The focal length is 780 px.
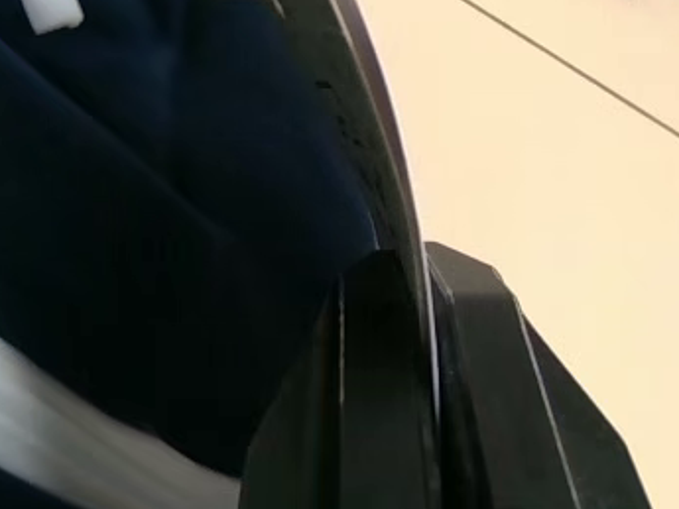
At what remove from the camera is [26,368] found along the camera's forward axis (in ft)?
0.310

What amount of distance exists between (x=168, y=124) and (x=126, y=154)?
1.1 centimetres

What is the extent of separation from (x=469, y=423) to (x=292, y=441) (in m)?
0.014

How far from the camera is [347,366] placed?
6.8 cm

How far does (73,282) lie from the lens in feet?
0.331

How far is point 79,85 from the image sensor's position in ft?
0.374

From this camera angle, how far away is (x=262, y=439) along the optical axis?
0.065 metres

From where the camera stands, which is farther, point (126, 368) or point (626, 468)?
point (126, 368)

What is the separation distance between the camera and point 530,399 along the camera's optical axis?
66mm

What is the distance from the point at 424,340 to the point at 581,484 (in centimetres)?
1.8

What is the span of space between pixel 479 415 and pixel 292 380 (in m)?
0.017

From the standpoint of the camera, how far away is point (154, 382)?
10.1 cm

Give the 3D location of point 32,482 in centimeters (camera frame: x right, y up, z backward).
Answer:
(-3.5, -2.6, -9.0)

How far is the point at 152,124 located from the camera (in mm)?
118

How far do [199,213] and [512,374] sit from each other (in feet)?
0.198

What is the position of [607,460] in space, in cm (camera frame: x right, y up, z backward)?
(2.2, -1.7, -6.5)

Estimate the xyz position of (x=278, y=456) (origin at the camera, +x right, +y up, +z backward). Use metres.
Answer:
(-0.005, -0.016, -0.063)

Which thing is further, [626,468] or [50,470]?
[50,470]

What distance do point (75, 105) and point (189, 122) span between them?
0.017 meters

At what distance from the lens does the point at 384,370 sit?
0.068 metres
